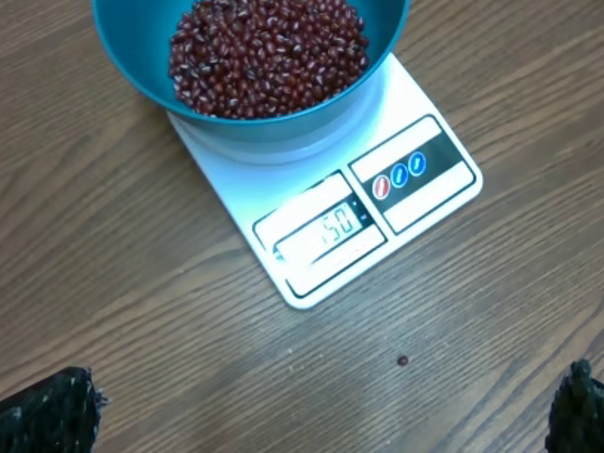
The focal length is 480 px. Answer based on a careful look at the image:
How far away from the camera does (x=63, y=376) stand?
0.295 feet

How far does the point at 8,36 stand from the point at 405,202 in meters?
0.32

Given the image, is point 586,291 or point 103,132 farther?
point 103,132

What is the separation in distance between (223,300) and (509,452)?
0.650 feet

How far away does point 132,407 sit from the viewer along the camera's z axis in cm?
29.9

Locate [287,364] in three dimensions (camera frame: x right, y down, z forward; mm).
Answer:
(-9, 86, 301)

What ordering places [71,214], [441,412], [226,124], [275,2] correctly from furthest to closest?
[71,214] > [275,2] > [441,412] > [226,124]

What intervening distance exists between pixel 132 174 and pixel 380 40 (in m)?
0.19

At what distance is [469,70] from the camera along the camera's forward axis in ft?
1.14

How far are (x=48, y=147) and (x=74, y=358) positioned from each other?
0.15m

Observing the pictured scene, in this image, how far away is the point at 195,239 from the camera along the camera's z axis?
1.066ft

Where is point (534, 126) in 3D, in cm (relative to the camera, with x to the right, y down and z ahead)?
(16.7, -7.1, 33.4)

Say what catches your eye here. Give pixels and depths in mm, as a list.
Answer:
- beans (264,39): 298 mm
- bowl (138,46): 281 mm
- scale (426,173): 310 mm

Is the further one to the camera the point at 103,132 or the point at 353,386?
the point at 103,132

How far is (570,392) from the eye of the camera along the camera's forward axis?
92mm

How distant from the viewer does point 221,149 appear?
0.30m

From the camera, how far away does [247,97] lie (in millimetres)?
288

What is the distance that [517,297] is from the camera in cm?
30.4
